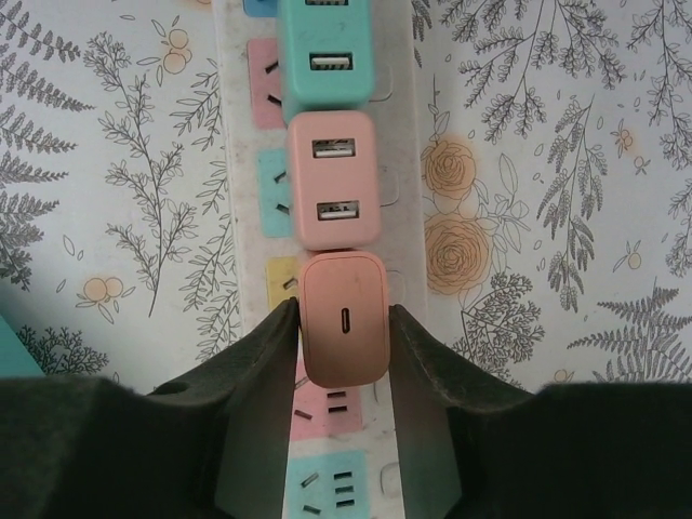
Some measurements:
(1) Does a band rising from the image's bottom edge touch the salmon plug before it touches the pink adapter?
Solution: yes
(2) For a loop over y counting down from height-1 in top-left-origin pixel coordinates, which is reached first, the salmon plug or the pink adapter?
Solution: the salmon plug
